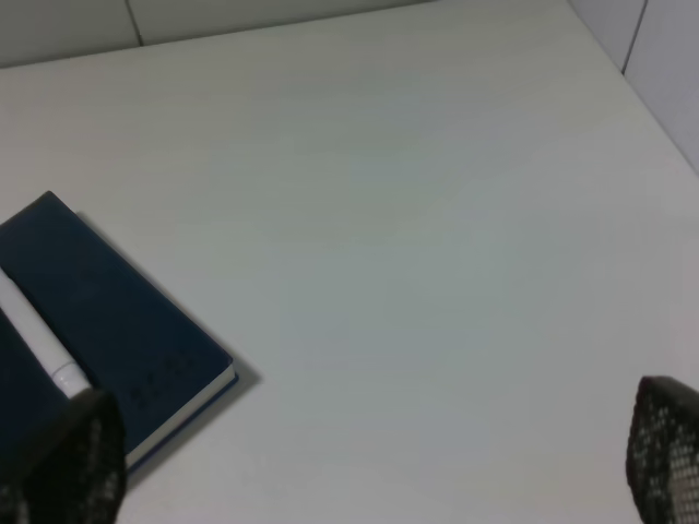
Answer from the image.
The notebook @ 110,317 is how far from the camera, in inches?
16.9in

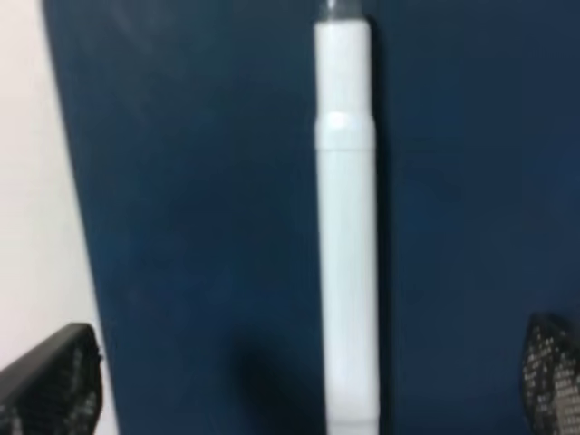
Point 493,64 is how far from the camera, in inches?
6.0in

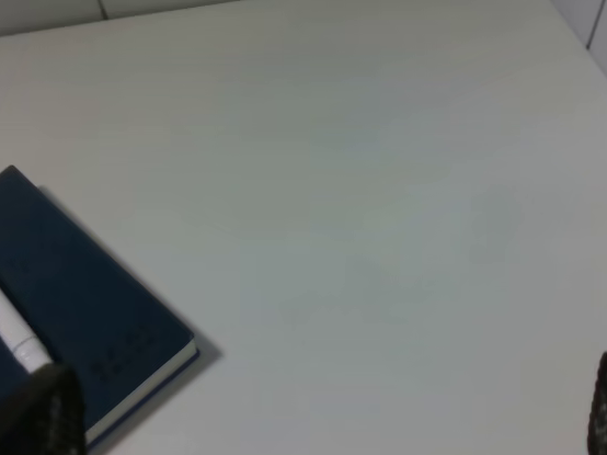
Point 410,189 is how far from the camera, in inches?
19.8in

